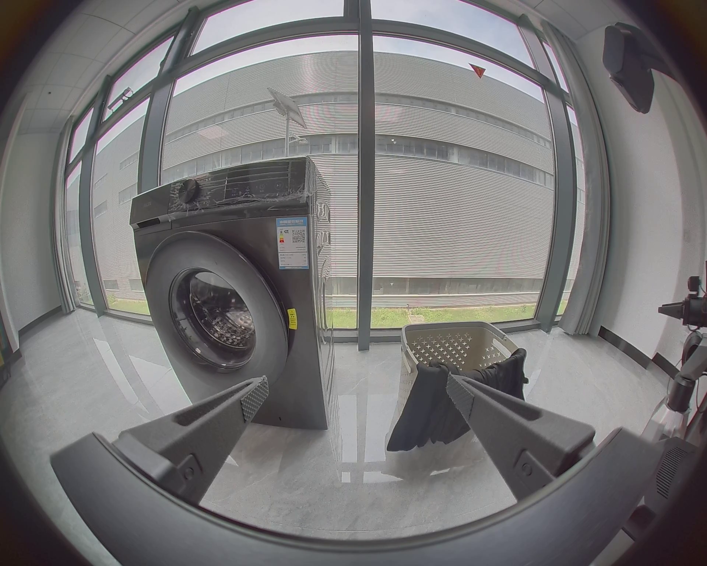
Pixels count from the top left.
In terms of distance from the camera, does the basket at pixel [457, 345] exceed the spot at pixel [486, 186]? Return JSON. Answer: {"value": false}
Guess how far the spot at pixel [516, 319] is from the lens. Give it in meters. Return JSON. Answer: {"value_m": 1.220}
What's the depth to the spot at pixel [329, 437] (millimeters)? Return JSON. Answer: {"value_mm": 557}
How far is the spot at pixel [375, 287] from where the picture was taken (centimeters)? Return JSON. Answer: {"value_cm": 112.2}
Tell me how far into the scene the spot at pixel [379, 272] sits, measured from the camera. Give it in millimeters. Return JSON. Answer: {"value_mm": 1091}
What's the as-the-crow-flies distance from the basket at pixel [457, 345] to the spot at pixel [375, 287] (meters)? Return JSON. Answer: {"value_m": 0.568}
